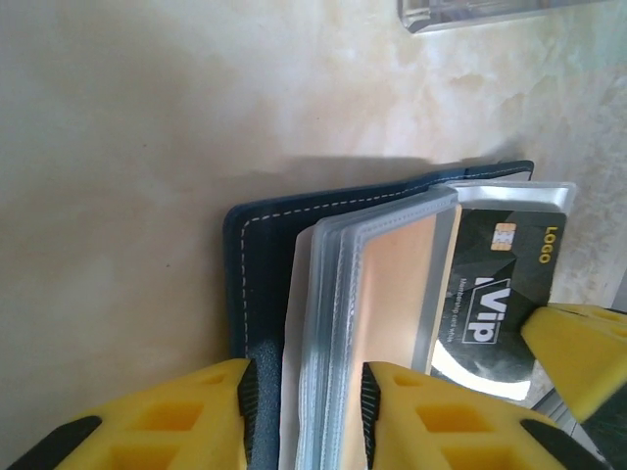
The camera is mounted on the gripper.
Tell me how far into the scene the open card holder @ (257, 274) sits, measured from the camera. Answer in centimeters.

Approximately 8.8 centimeters.

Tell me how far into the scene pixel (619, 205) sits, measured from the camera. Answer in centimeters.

The camera is 34.6 centimeters from pixel (619, 205).

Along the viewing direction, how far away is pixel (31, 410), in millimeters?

It's about 73 millimeters away.

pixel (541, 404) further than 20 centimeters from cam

yep

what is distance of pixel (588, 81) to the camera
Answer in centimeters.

It's roughly 20.6 centimeters from the lens.

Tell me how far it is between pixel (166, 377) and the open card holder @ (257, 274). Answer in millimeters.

It's about 33 millimeters.

